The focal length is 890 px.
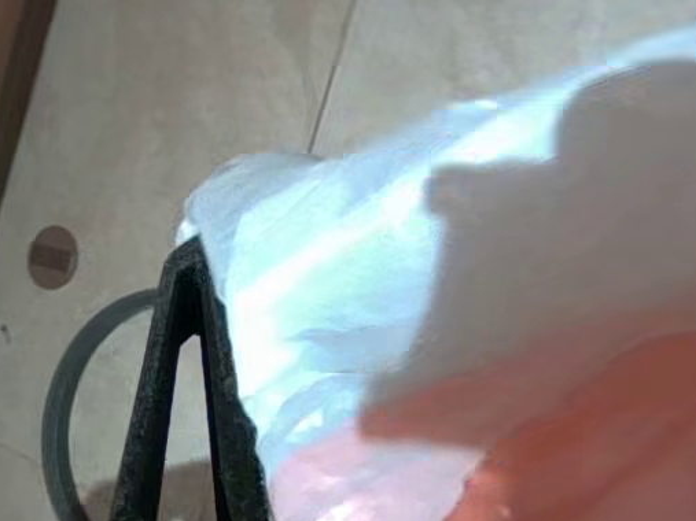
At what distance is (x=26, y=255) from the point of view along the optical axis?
0.745 m

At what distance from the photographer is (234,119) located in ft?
2.210

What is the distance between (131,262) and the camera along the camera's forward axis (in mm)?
701

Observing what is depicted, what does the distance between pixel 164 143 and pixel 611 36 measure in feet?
1.074

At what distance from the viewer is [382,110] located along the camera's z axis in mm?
627

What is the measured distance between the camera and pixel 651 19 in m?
0.569

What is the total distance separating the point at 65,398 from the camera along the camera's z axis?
0.706 m

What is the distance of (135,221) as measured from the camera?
70.3 cm

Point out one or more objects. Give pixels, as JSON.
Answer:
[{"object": "grey hoop", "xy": [58, 447]}]

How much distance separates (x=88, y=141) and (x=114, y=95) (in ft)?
0.149

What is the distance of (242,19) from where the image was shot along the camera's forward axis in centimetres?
67.7

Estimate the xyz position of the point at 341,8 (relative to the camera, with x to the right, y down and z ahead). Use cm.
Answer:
(-0.8, -17.8, 64.6)

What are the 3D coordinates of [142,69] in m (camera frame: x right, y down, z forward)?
(-0.169, -0.157, 0.711)

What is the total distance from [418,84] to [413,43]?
29 millimetres

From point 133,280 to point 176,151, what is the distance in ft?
0.358
